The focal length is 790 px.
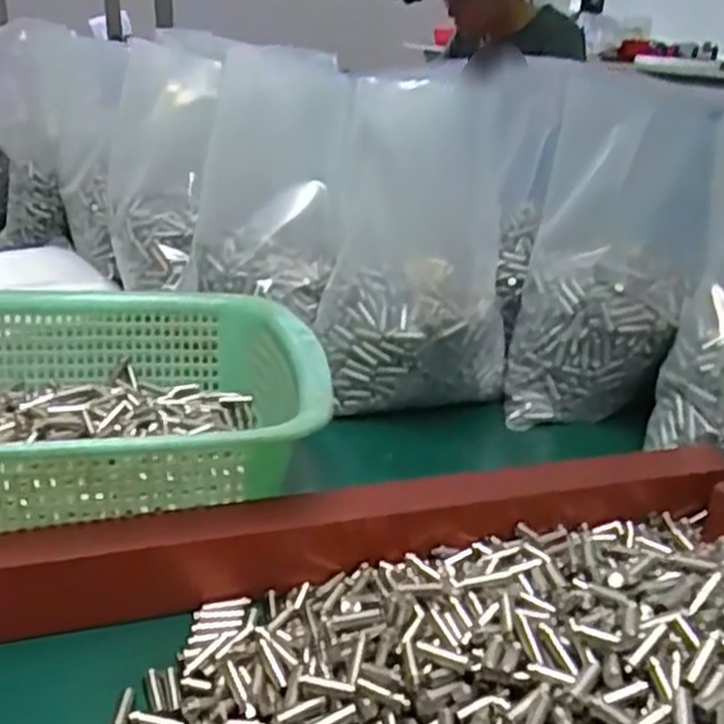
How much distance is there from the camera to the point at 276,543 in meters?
0.35

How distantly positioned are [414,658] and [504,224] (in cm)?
38.8

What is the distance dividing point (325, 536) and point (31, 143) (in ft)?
2.55

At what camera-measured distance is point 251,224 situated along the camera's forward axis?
58.5cm

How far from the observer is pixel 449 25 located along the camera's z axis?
148.9cm

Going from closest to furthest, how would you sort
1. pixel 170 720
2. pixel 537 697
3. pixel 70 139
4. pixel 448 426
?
1. pixel 537 697
2. pixel 170 720
3. pixel 448 426
4. pixel 70 139

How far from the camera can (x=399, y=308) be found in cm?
51.0

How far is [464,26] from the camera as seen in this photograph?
143.3 cm

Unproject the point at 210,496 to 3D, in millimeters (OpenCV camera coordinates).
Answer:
(-70, 62, 363)

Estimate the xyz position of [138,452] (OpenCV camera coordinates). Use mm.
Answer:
(-93, 38, 329)

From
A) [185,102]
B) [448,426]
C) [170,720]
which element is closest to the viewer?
[170,720]

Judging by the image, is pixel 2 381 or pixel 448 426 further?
pixel 448 426

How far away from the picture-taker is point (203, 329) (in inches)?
20.72

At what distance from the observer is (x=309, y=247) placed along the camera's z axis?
0.59m

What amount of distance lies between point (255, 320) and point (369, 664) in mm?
278

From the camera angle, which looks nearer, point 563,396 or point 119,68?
point 563,396

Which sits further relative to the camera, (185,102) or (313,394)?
(185,102)

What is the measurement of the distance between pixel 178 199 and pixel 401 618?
48.9 centimetres

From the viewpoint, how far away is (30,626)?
0.33 meters

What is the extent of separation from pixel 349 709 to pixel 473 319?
28.4cm

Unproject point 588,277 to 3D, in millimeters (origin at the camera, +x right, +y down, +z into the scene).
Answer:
(148, -55, 520)

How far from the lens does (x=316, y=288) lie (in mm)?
582

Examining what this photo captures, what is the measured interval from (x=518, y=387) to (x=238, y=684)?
1.032 ft
